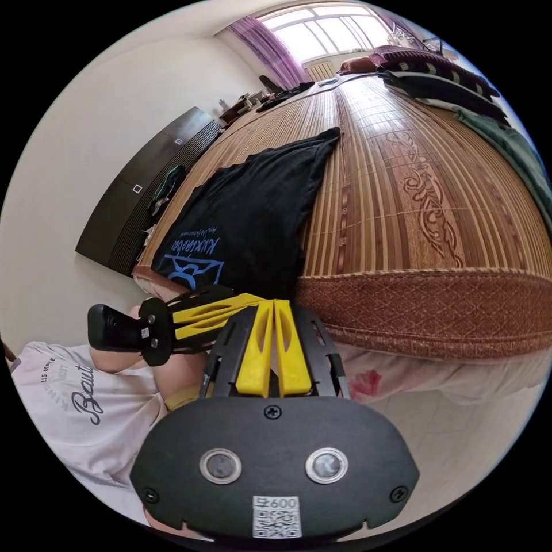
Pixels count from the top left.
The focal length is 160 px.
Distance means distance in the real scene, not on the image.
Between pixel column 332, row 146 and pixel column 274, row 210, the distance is 24.6 cm.
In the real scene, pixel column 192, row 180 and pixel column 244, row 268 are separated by 122.7 cm, point to point.
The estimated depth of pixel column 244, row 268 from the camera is 31.9 cm.
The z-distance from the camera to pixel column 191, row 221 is 57.5 cm.
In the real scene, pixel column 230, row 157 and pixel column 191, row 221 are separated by 48.5 cm, point to point.
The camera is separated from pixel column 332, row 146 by 31.1 cm.
